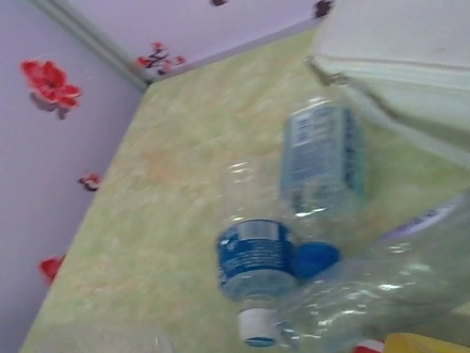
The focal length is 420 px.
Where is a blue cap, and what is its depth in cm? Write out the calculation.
Pixel: (313, 257)
Endpoints: (293, 269), (331, 245)
Size in the image = sqrt((331 - 293)^2 + (269 - 245)^2) = 45 px
Real size: about 3.3 cm
Depth = focal length * real size / size in the image = 420 * 3.3 / 45 = 30.8 cm
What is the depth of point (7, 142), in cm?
70.3
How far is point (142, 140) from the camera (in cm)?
69.3
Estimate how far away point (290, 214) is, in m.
0.326
